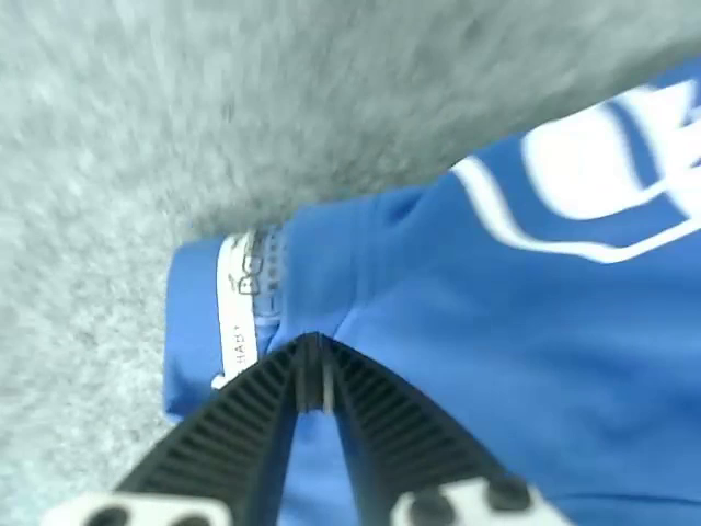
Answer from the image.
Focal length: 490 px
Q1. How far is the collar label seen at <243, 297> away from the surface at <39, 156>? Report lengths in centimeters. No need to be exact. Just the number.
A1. 8

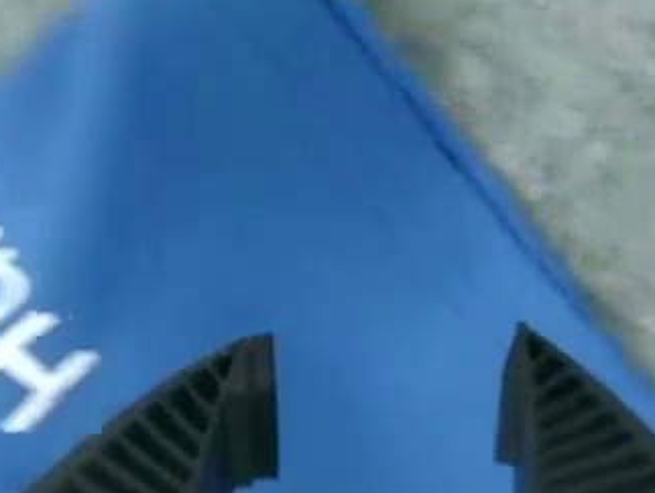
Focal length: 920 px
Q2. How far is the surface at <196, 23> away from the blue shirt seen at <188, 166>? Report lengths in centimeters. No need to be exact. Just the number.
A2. 3

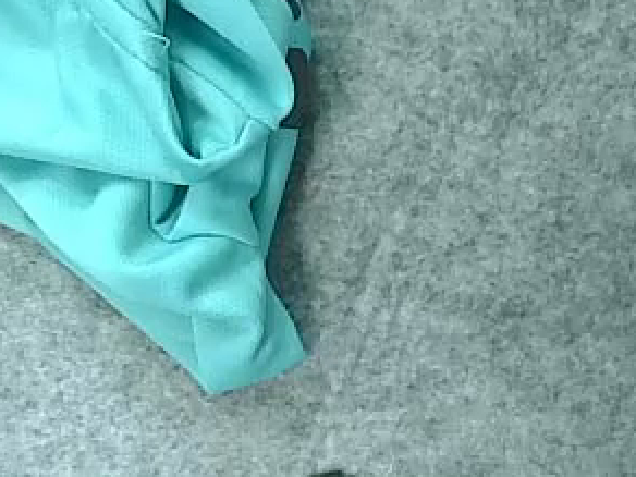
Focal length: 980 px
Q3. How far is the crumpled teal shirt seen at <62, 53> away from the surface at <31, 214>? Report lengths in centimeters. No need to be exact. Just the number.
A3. 4

